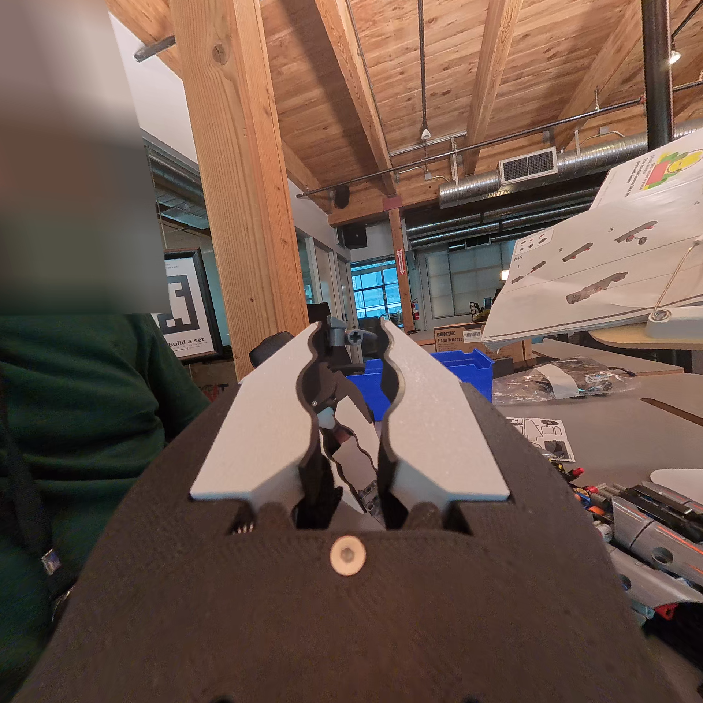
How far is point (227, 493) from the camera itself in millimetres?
63

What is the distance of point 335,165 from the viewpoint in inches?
172.21

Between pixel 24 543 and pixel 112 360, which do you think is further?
pixel 112 360

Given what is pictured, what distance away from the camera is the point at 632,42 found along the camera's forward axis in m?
2.679

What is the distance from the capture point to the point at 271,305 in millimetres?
764

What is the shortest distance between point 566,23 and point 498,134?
1485 millimetres

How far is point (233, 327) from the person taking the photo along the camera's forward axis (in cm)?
80.3

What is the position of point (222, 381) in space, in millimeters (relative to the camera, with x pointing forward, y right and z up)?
(2928, -1285, -296)

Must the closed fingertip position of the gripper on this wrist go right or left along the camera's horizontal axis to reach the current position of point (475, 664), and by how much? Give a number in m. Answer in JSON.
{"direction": "right", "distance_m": 0.016}

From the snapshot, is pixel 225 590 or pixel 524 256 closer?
pixel 225 590

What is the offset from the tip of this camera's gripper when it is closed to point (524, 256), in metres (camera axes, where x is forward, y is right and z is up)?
(0.297, 0.262, 0.129)

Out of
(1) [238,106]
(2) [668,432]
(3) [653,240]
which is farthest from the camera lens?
(1) [238,106]

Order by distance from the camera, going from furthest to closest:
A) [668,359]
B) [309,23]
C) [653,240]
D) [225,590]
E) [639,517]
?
[309,23] → [668,359] → [653,240] → [639,517] → [225,590]

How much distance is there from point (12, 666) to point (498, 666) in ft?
1.043

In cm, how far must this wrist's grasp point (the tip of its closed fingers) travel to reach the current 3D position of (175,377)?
38.0

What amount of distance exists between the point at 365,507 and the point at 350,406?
9.6cm

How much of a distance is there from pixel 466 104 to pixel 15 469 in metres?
4.850

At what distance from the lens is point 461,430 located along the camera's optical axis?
7.7 centimetres

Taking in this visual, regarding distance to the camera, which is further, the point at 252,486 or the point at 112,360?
the point at 112,360

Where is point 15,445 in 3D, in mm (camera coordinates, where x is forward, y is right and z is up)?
(221, -252, -70)

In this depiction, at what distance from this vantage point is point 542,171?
12.891 ft

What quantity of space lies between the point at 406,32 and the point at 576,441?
11.941 ft

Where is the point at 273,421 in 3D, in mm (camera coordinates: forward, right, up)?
(79, -21, -19)

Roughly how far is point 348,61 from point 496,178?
2708 mm

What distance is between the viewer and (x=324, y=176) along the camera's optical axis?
4.633m

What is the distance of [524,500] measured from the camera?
0.203 feet

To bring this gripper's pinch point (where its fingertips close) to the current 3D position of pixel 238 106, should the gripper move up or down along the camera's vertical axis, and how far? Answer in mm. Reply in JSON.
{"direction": "up", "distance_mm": 582}
